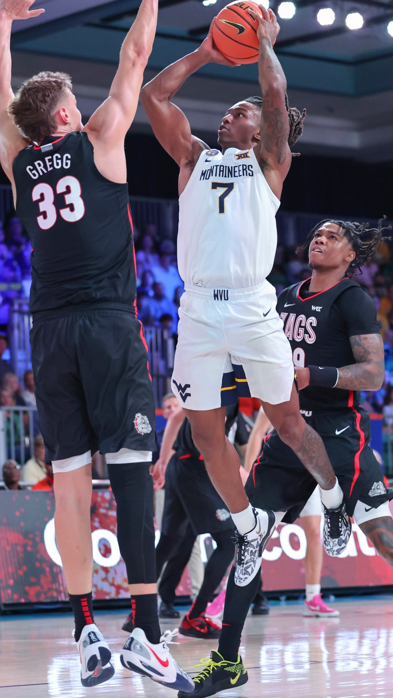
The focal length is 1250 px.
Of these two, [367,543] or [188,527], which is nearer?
[188,527]

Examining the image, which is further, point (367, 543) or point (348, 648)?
point (367, 543)

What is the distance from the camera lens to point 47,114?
507cm

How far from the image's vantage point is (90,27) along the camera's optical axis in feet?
69.5

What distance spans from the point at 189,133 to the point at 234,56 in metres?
0.40

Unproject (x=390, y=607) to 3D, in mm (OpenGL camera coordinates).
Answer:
(1754, -2335, -11438)

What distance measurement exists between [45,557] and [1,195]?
37.2 ft

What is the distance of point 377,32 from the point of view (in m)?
20.9

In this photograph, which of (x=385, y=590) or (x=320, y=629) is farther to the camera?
(x=385, y=590)

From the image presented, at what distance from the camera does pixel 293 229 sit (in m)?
24.7

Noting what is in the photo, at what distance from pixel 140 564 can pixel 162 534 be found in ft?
15.1

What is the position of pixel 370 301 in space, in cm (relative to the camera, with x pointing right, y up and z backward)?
(81, 22, -585)

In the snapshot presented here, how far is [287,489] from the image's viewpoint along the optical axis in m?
5.74

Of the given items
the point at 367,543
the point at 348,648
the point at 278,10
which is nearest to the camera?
the point at 348,648

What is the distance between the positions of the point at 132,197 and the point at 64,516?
17990 mm

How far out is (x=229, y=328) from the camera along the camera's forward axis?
17.1ft

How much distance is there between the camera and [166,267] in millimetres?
21269

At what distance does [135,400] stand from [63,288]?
542 mm

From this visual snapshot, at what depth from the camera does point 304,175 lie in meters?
26.3

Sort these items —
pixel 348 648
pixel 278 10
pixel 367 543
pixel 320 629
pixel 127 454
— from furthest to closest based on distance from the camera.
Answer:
pixel 278 10
pixel 367 543
pixel 320 629
pixel 348 648
pixel 127 454

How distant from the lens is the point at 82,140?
4.99 m

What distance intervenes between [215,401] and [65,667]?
7.62ft

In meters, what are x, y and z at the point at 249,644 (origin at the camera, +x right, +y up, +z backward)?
(0.33, -1.87, -8.02)
